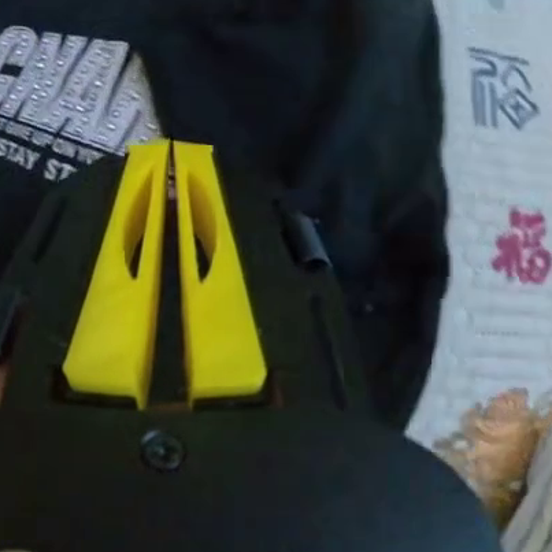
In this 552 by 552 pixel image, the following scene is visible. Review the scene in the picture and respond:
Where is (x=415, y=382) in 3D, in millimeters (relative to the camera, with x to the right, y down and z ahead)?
(81, 63, 221)

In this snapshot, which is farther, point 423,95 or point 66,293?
point 423,95

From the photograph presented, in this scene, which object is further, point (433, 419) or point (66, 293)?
point (433, 419)

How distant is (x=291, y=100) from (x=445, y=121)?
0.341 ft

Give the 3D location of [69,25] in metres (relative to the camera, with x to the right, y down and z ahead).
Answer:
(-0.185, -0.225, 0.263)

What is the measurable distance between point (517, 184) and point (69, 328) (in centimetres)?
25.9

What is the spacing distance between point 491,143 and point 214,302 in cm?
23.3

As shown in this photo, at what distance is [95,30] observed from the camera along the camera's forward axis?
0.260 metres

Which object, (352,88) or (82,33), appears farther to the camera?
(82,33)

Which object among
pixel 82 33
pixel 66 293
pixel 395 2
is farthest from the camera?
pixel 82 33

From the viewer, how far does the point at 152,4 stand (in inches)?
9.90

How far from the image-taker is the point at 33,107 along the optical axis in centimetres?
26.1

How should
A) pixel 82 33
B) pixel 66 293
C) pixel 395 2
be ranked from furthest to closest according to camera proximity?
1. pixel 82 33
2. pixel 395 2
3. pixel 66 293

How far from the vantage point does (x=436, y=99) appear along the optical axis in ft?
0.744

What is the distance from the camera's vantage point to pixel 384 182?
0.222 meters

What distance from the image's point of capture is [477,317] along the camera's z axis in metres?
0.226

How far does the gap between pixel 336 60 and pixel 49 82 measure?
0.243m

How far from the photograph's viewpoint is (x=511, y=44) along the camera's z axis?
229 mm

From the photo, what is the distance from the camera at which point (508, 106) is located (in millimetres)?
228

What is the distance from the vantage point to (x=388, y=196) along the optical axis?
0.223 metres

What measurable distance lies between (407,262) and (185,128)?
16.2 cm

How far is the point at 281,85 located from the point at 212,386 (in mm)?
215

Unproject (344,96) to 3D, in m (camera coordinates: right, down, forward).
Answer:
(0.045, -0.103, 0.214)
